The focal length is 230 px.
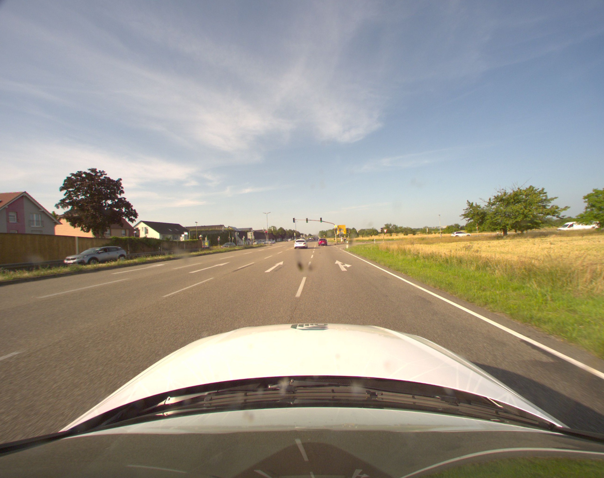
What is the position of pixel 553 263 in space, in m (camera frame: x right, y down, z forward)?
(6.62, 0.68, 6.06)

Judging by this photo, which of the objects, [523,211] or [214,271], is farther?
[523,211]

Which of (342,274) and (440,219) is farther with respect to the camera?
(440,219)

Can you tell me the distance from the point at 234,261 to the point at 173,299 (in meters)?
9.57

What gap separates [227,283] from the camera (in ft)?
26.0

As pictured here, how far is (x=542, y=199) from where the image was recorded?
29561 millimetres

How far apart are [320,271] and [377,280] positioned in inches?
115

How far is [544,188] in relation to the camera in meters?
28.4

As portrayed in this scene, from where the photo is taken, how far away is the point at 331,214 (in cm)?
5563

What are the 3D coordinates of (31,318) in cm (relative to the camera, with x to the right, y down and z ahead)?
(-576, 166, 473)

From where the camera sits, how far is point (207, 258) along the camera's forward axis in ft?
64.7

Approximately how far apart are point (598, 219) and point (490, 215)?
15.1 meters

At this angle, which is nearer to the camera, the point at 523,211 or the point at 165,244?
the point at 523,211

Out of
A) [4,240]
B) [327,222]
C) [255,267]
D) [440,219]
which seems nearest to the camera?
[255,267]

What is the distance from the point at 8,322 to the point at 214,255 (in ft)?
62.4

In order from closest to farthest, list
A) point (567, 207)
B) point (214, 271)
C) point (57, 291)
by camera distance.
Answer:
point (57, 291) → point (214, 271) → point (567, 207)

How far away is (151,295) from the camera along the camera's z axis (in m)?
6.48

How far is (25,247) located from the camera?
18.4m

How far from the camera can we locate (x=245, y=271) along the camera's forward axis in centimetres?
1080

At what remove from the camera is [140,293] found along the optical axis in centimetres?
669

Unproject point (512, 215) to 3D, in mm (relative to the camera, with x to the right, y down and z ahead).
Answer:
(27868, -2975, 30553)

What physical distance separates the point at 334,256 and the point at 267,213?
42.4m

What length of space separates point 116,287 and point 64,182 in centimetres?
3138
